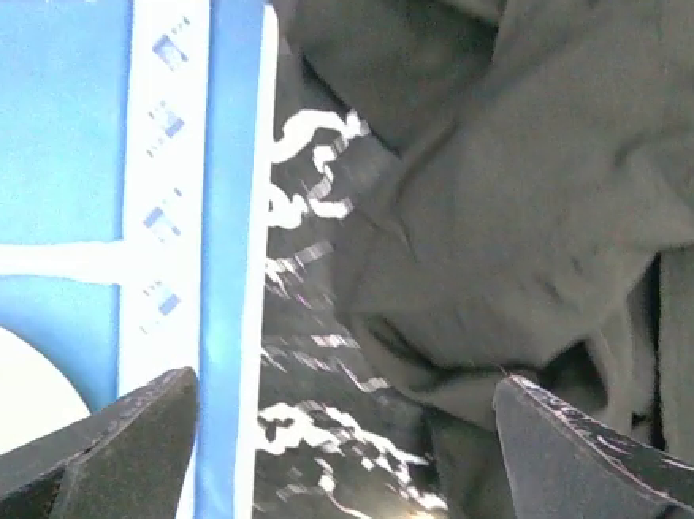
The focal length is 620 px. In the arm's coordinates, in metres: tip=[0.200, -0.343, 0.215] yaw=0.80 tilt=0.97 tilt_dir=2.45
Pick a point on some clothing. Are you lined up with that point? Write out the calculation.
Clothing: pixel (602, 132)
Spot straight below the gripper: (388, 383)
Gap right in the picture ≈ 0.086 m
Gap up in the picture ≈ 0.097 m
Picture right, in the arm's axes = (cos(yaw), sin(yaw)) = (cos(0.80), sin(0.80)) = (0.697, 0.717)
Picture up, in the arm's axes = (-sin(yaw), cos(yaw)) = (-0.717, 0.697)
Move = gap right * picture right + gap up * picture up = 0.086 * (0.697, 0.717) + 0.097 * (-0.717, 0.697) = (-0.010, 0.129) m
New position = tip + move = (0.200, -0.343) + (-0.010, 0.129) = (0.190, -0.214) m
Length of the move = sqrt((-0.010)^2 + 0.129^2) = 0.129 m
Lined up (within 0.02 m)? 0.129 >= 0.02, so no
